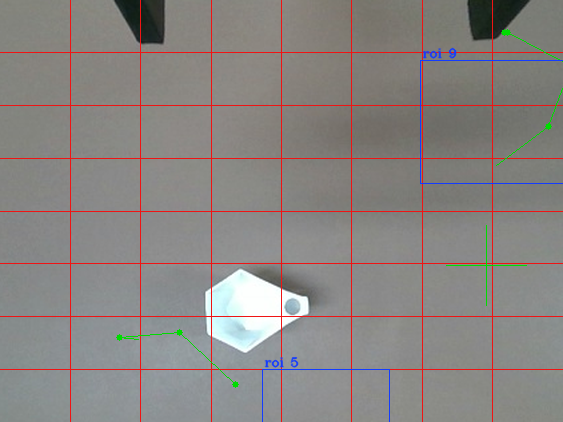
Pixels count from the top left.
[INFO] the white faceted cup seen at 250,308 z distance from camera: 616 millimetres
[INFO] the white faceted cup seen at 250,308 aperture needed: 100 millimetres
